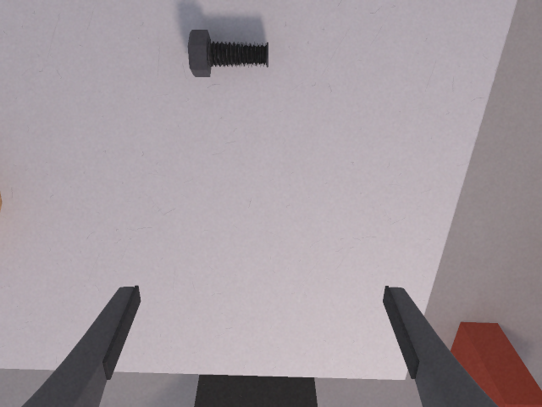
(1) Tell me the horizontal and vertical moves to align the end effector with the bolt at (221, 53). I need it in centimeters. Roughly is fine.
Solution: Left by 3 cm / up by 2 cm
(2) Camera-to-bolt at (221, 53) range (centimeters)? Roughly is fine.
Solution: Roughly 33 cm
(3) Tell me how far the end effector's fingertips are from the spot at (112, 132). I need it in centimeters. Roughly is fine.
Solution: Roughly 32 cm
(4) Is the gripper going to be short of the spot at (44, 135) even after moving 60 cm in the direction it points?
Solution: No
